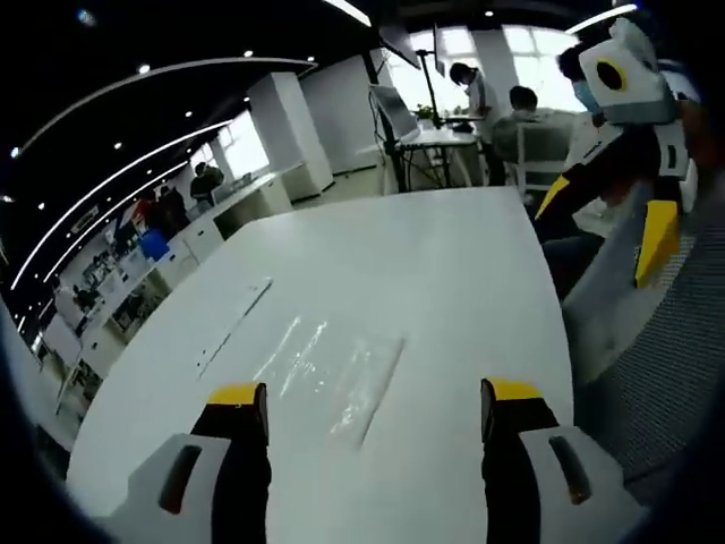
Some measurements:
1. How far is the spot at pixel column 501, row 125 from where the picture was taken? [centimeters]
124.6 centimeters
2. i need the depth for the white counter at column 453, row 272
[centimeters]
39.3 centimeters
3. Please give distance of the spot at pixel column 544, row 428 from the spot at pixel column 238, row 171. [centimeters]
612.6 centimeters
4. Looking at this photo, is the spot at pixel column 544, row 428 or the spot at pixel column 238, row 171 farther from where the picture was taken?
The spot at pixel column 238, row 171
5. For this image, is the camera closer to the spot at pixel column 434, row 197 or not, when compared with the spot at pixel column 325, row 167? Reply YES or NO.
YES
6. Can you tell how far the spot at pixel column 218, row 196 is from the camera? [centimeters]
327.5 centimeters
